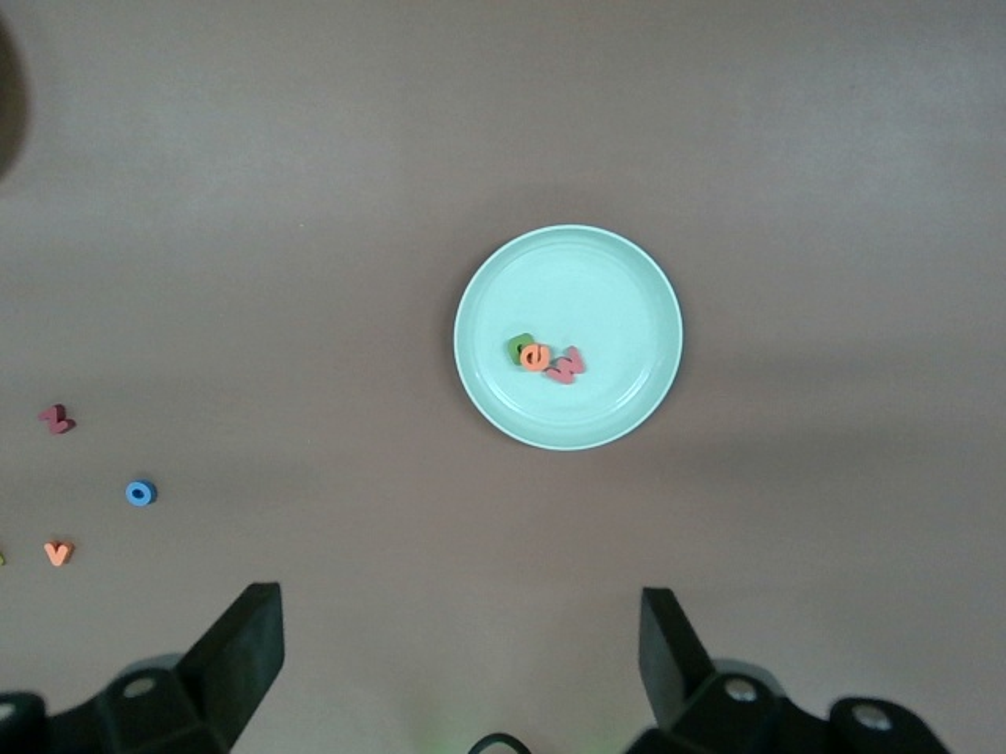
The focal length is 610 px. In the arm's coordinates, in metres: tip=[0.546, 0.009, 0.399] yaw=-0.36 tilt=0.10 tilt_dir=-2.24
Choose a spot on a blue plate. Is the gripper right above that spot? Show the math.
Blue plate: pixel (577, 286)
Going straight down, the gripper lands at: (503, 355)
Offset right in the picture: about 0.066 m
Offset up in the picture: about 0.060 m
Picture right, in the arm's axes = (cos(yaw), sin(yaw)) = (cos(-0.36), sin(-0.36)) = (0.936, -0.352)
Picture up, in the arm's axes = (-sin(yaw), cos(yaw)) = (0.352, 0.936)
Move = offset right * picture right + offset up * picture up = 0.066 * (0.936, -0.352) + 0.060 * (0.352, 0.936) = (0.083, 0.033) m
New position = tip + move = (0.546, 0.009) + (0.083, 0.033) = (0.629, 0.042) m
Distance to move = sqrt(0.083^2 + 0.033^2) = 0.089 m
Lined up (within 0.02 m)? 0.089 >= 0.02, so no
